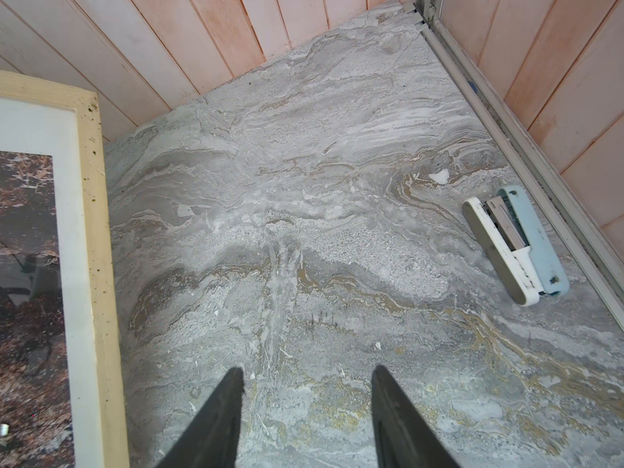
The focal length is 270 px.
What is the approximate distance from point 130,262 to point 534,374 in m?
0.500

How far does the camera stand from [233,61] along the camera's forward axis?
18.02 inches

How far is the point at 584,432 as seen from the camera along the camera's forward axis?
0.220m

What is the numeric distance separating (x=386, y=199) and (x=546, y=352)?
0.652 feet

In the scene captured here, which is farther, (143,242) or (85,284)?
(143,242)

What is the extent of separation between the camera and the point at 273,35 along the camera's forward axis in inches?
17.27

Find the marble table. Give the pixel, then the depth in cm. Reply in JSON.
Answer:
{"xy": [314, 203], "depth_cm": 35.0}

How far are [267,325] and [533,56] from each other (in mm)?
427

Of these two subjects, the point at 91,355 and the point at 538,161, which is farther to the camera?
the point at 538,161

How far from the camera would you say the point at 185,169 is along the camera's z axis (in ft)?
1.413

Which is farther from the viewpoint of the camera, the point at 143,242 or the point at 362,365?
the point at 143,242

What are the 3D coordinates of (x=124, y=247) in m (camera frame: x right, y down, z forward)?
(-0.293, 0.019, 0.409)

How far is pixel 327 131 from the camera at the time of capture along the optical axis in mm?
382

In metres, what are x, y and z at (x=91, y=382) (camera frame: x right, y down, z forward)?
(-0.199, 0.125, 0.236)

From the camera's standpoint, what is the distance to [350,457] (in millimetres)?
253

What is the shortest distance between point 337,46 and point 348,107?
0.403 feet

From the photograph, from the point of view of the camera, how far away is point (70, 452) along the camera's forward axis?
0.715ft

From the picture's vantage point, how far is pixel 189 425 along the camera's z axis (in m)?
0.069
